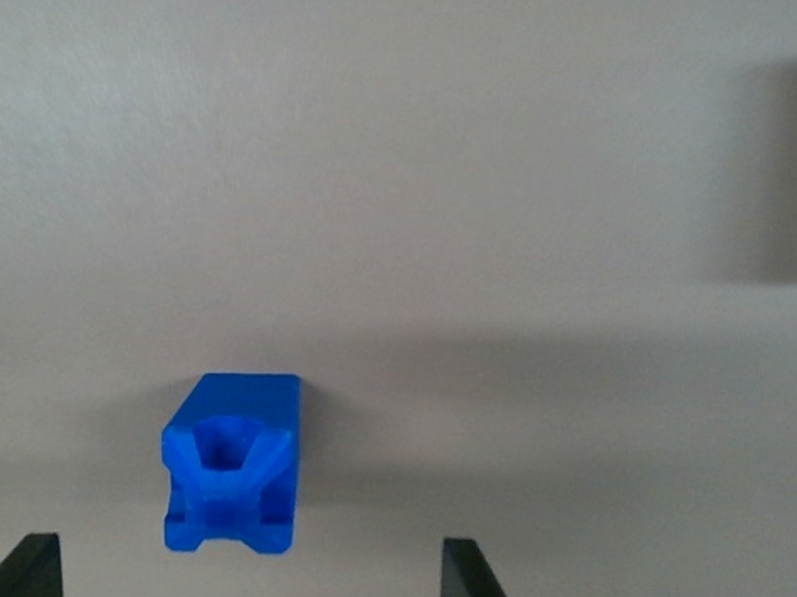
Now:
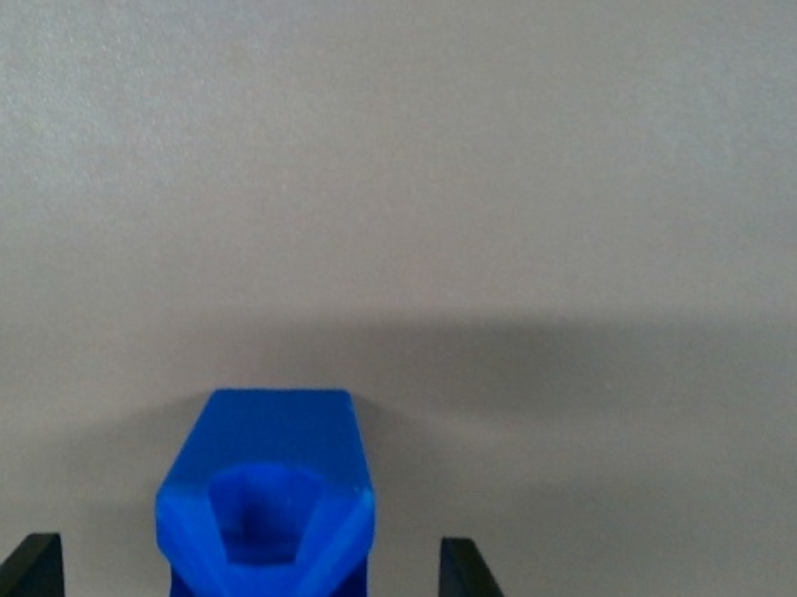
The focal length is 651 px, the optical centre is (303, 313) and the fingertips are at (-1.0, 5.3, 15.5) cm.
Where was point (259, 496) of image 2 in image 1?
[226, 436]
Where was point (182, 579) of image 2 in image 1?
[176, 479]
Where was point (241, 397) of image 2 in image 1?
[224, 378]
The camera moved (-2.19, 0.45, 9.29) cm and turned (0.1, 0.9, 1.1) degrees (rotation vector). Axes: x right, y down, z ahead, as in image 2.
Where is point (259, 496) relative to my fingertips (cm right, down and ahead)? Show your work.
Match in image 1: (226, 436)
Lens distortion: small
Without the rotation = (226, 436) rotated by (-0.1, -0.9, -1.1) degrees = (218, 439)
Parallax in y = 439 − 496 = -57 px
Pixels from centre = 439 − 313 = 126 px
Depth = (focal length × move down − pixels from centre × move ahead) ÷ parallax = (651 × 0.45 − 126 × 9.29) ÷ (-57) = (292.95 − 1170.54) ÷ (-57) = -877.59 ÷ (-57) = 15.4 cm
Right of the camera = (x − centre x) × depth ÷ focal length = (259 − 303) × 15.4 ÷ 651 = -1.0 cm
Down from the camera = (y − centre y) × depth ÷ focal length = (496 − 313) × 15.4 ÷ 651 = 4.3 cm
From the fingertips = (right, down, depth) − fingertips = (-1.0, 4.3, 15.4) − (-1.0, 5.3, 15.5) = (0.0, -1.0, -0.1) cm
If I closed now, would that point be between the fingertips? yes
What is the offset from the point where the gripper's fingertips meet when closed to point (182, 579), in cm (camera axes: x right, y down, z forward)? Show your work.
Match in image 1: (176, 479)
Lens distortion: small
Without the rotation = (176, 479) rotated by (-0.1, -0.9, -1.1) degrees = (169, 483)
Parallax in y = 483 − 579 = -96 px
Pixels from centre = 483 − 313 = 170 px
Depth = (focal length × move down − pixels from centre × move ahead) ÷ parallax = (651 × 0.45 − 170 × 9.29) ÷ (-96) = (292.95 − 1579.3) ÷ (-96) = -1286.35 ÷ (-96) = 13.4 cm
Right of the camera = (x − centre x) × depth ÷ focal length = (182 − 303) × 13.4 ÷ 651 = -2.5 cm
Down from the camera = (y − centre y) × depth ÷ focal length = (579 − 313) × 13.4 ÷ 651 = 5.5 cm
From the fingertips = (right, down, depth) − fingertips = (-2.5, 5.5, 13.4) − (-1.0, 5.3, 15.5) = (-1.5, 0.2, -2.1) cm
If I closed now, would that point be between the fingertips? yes
